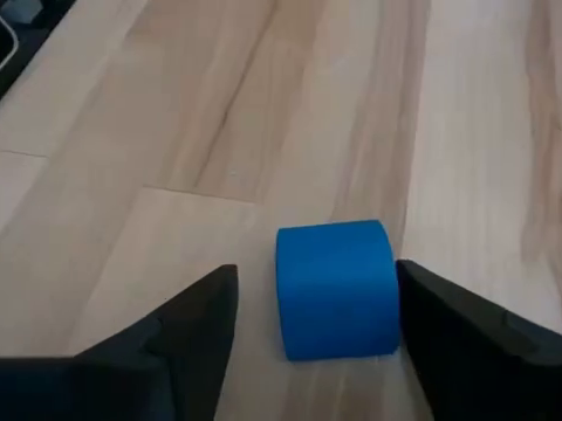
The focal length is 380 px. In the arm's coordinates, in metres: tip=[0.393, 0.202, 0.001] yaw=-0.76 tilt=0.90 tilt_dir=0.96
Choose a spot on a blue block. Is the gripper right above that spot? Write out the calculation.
Blue block: at (334, 287)
Going straight down, the gripper lands at: (316, 277)
Error right in the image ≈ 0.005 m
Error up in the image ≈ -0.009 m
Image right, in the arm's axes = (cos(yaw), sin(yaw)) = (cos(-0.76), sin(-0.76)) = (0.725, -0.689)
Image up, in the arm's axes = (-sin(yaw), cos(yaw)) = (0.689, 0.725)
Move = error right * image right + error up * image up = 0.005 * (0.725, -0.689) + (-0.009) * (0.689, 0.725) = (-0.003, -0.010) m
Target = tip + move = (0.393, 0.202) + (-0.003, -0.010) = (0.390, 0.192) m
Distance to move = sqrt((-0.003)^2 + (-0.010)^2) = 0.010 m
Lined up (within 0.02 m)? 0.010 < 0.02, so yes
